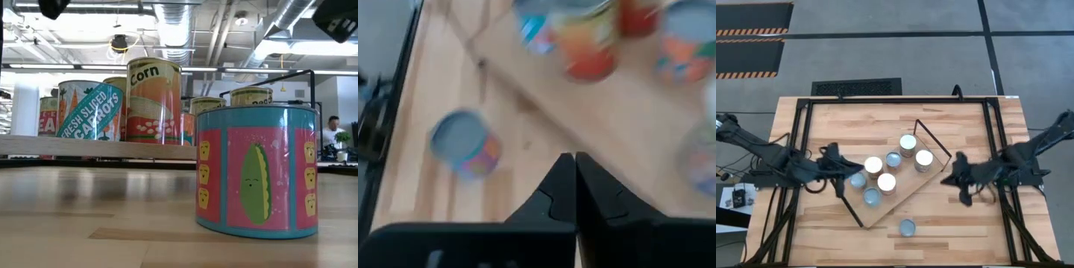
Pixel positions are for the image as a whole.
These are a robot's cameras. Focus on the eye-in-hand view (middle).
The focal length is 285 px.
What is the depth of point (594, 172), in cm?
8.5
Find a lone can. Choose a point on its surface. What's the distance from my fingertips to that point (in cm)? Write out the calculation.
Where the fingertips would meet: at (569, 165), depth: about 10.9 cm
Lone can: at (463, 141), depth: about 31.1 cm
Ahead = object depth - fingertip depth = 31.1 - 10.9 = 20.2 cm
Right of the fingertips: about -9.7 cm
Down from the fingertips: about 0.8 cm
Distance = sqrt(ahead^2 + right^2 + down^2) = sqrt(20.2^2 + (-9.7)^2 + 0.8^2) = 22.4 cm
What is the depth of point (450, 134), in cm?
31.8
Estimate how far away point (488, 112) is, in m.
0.391
